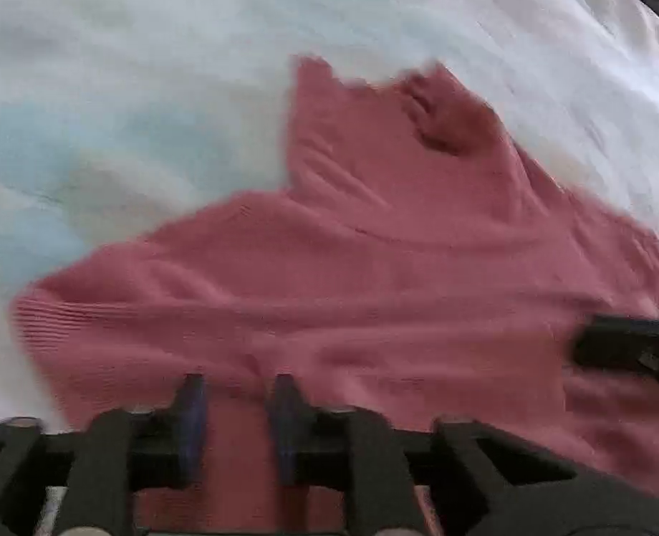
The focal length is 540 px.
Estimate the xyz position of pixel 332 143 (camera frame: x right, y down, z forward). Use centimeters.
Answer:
(0.3, -6.4, 27.1)

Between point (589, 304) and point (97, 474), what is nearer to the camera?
point (97, 474)

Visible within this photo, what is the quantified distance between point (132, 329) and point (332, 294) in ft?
0.263

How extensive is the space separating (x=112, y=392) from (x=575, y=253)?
25.3cm

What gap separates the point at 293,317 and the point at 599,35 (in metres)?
0.670

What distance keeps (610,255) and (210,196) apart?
0.242 m

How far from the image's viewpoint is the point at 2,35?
26.0 cm

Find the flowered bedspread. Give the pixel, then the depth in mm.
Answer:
[26,68], 248 mm

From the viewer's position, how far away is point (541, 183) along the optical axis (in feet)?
1.022

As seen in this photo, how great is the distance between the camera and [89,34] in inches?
11.18

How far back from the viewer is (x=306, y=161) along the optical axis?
259 mm

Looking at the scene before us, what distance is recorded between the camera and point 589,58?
0.534 meters

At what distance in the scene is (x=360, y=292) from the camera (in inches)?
8.62

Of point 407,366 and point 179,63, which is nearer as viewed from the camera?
point 407,366

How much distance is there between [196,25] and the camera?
1.058 feet

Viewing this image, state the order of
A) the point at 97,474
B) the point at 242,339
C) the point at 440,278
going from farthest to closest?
1. the point at 440,278
2. the point at 242,339
3. the point at 97,474

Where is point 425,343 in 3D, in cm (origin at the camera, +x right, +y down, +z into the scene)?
(3.9, 3.0, 21.3)

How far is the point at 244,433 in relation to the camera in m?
0.156
